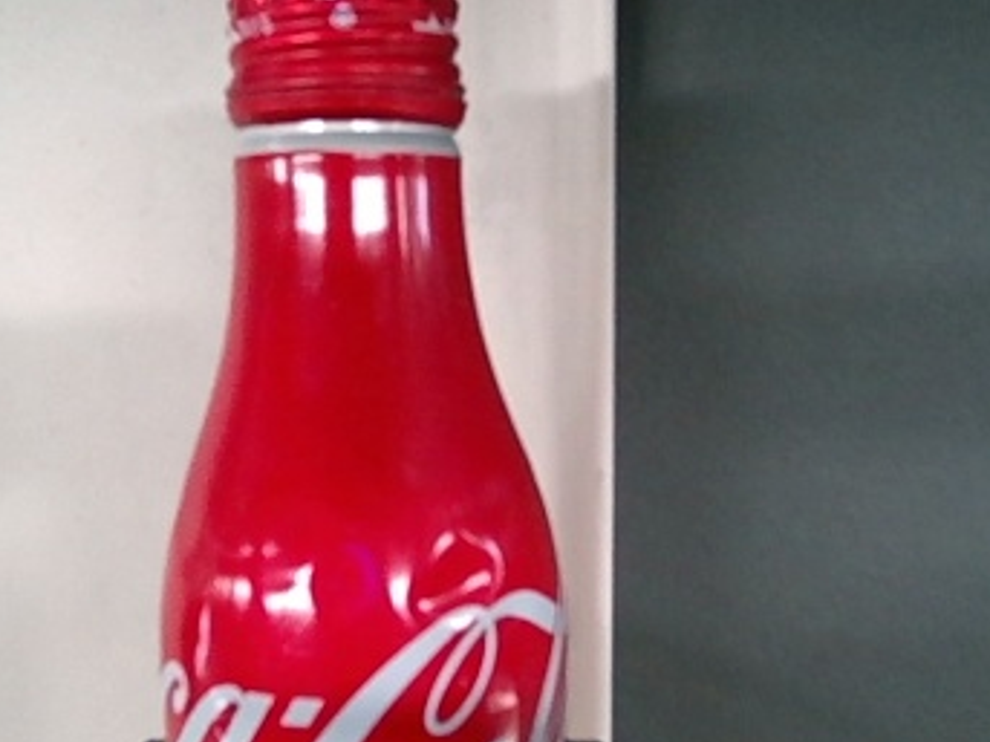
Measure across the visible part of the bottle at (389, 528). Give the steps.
Actual size ≈ 4.5 cm
Edge pixels: (174, 528), (549, 528)
Apparent size = 549 - 174 = 375 px
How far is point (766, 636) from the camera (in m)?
0.226
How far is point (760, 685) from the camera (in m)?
0.228
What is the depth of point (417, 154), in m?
0.127
